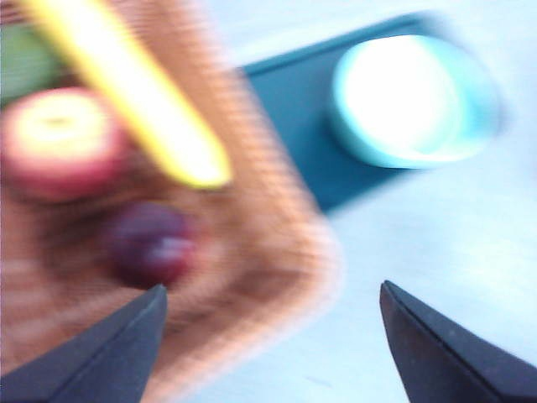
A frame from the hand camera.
(1) Lateral offset, tool tip to the plum at pixel 152,243?
A: right: 7.3 centimetres B: left: 7.3 centimetres
Solution: B: left: 7.3 centimetres
(2) Along the tool's pointing axis, how far past the tip is the plum at pixel 152,243?
A: 17.5 centimetres B: 9.5 centimetres
Solution: B: 9.5 centimetres
